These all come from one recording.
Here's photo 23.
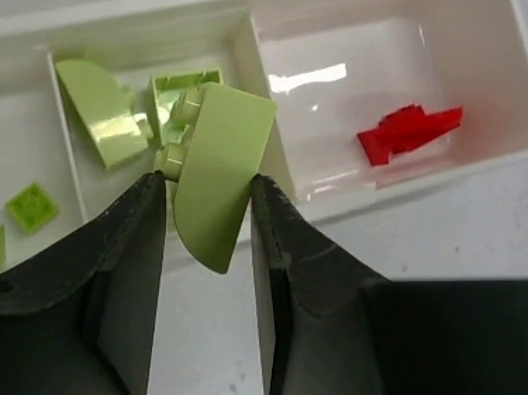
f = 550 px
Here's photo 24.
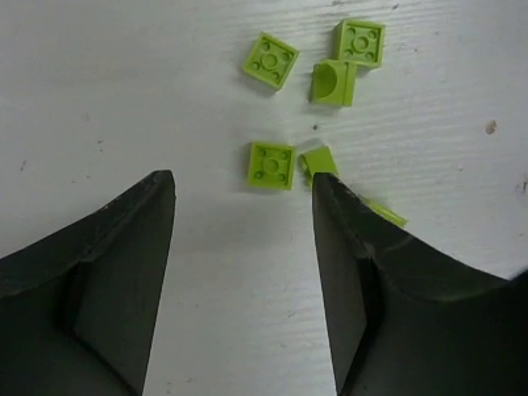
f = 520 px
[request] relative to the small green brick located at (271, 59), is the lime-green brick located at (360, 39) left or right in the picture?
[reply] right
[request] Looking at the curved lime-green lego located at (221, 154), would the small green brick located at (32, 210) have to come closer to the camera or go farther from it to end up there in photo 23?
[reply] closer
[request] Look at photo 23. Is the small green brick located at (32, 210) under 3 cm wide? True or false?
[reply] true
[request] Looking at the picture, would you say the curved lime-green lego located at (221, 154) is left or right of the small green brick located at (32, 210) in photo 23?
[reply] right
